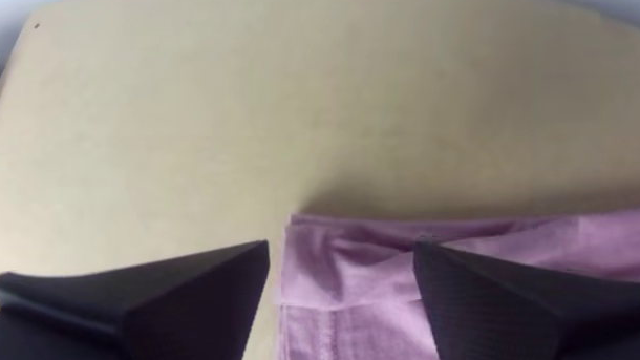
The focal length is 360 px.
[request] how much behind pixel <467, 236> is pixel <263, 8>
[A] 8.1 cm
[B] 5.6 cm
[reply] B
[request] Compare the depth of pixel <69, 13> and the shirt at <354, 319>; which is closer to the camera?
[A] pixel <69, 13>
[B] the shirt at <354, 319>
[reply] B
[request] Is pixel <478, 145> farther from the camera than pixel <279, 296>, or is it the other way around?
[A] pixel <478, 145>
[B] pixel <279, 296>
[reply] A
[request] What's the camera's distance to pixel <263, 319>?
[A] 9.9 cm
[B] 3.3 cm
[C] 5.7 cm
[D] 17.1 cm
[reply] D
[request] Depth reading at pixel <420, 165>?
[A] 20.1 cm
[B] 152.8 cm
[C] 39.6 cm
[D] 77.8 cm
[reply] A
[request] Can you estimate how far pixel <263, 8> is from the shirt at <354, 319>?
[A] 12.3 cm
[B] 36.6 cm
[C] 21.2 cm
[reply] C
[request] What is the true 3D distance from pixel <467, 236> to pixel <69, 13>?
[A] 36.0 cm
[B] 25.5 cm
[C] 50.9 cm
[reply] A
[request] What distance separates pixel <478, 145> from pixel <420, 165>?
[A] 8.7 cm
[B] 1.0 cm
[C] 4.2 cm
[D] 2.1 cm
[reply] C
